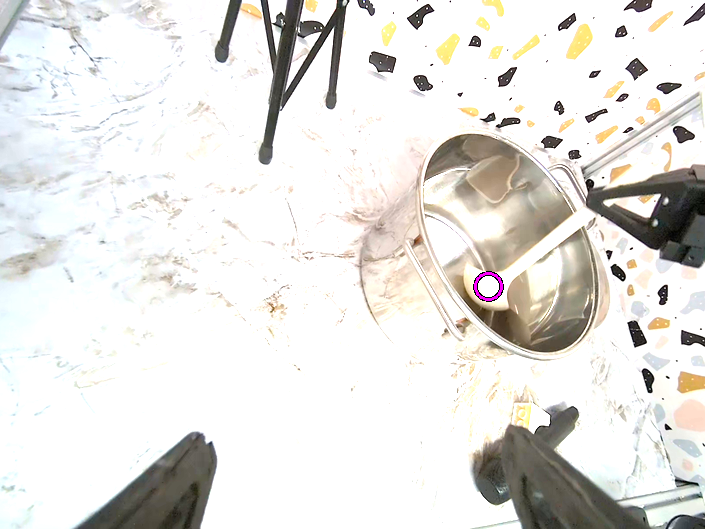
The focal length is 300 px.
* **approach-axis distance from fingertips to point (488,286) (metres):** 0.306
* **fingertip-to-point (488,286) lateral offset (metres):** 0.183 right
